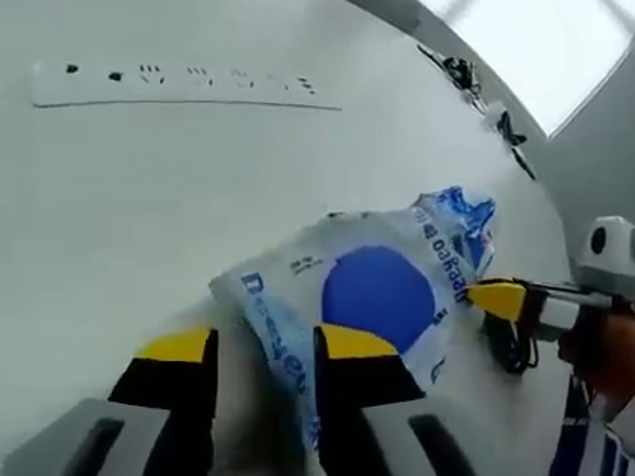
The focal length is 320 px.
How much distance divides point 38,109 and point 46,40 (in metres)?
0.087

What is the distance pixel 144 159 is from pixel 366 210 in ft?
0.563

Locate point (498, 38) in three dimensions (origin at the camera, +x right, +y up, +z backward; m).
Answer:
(1.374, 1.318, -1.680)

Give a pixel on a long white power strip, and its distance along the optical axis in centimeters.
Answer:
(182, 83), 20.5 centimeters

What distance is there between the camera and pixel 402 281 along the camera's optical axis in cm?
21.8

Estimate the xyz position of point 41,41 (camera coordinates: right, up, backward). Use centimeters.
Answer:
(-20.5, 14.2, -13.6)

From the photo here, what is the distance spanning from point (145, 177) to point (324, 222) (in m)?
0.107

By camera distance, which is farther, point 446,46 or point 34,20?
point 446,46

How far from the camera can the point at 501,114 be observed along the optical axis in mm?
1191

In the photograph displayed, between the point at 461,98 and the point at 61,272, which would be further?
the point at 461,98

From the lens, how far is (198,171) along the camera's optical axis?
0.579ft

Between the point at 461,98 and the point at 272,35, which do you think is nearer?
the point at 272,35

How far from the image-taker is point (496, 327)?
28.3 cm

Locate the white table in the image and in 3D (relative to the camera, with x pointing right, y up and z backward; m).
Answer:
(0, 222), at (-0.141, 0.000, -0.091)

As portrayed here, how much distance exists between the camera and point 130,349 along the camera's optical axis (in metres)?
0.112

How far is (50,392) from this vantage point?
0.265 ft

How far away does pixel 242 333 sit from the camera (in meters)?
0.148

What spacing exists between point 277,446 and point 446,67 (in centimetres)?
159.1

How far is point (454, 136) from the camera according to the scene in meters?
0.574
